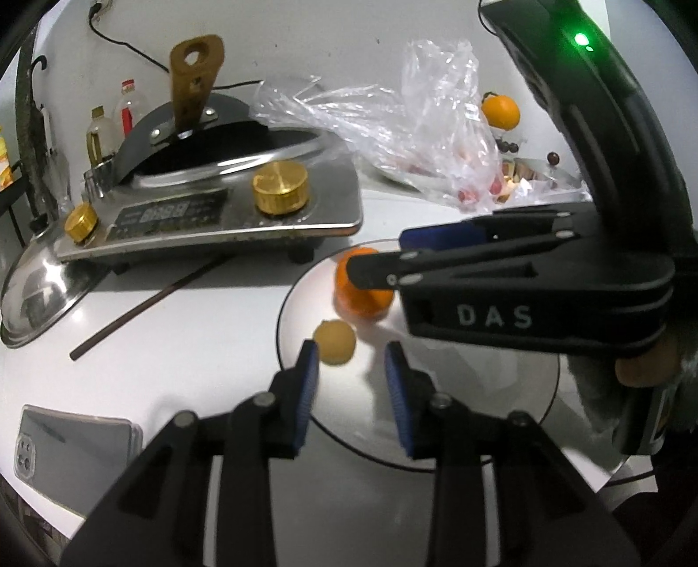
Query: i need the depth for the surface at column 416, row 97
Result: 273 millimeters
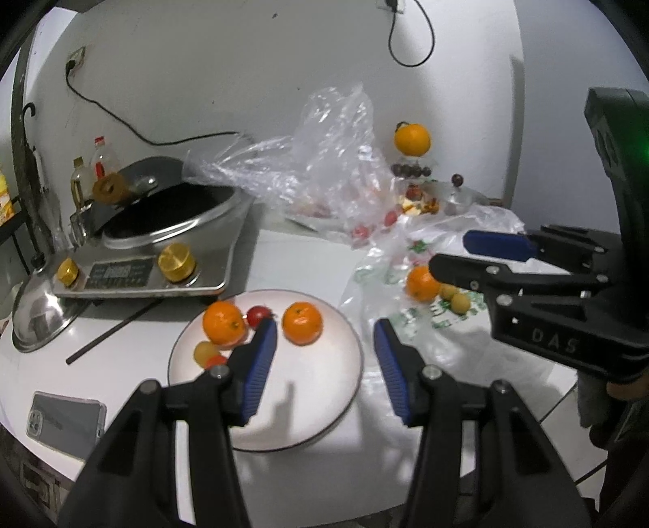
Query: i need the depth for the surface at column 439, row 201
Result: 458 millimeters
